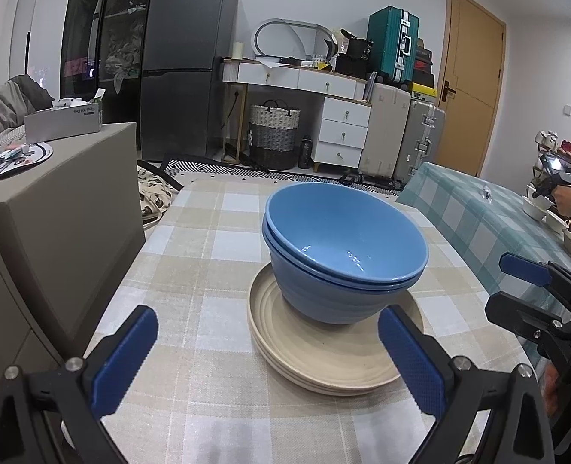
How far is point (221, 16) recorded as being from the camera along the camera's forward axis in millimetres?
1213

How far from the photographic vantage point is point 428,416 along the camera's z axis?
0.627 ft

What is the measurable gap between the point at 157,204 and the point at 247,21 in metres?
1.671

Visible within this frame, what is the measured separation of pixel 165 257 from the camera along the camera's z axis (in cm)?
34.6

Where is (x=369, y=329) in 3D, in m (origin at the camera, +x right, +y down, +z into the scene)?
(0.095, 0.109, 0.272)

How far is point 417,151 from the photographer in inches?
70.71

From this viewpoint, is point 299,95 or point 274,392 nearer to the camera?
point 274,392

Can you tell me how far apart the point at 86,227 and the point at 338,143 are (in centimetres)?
170.0

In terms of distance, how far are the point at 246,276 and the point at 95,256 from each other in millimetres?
312

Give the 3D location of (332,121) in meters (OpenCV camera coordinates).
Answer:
(0.334, -0.755, 1.677)

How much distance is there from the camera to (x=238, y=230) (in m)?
0.437

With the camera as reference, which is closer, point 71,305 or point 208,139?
point 71,305

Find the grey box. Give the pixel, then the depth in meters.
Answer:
[63, 119], 0.363 meters

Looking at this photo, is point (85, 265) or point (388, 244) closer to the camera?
point (388, 244)

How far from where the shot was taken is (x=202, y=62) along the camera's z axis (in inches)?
52.96

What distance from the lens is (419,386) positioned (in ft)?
0.239

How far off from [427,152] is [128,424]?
2.213 m

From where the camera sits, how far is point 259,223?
1.537 feet
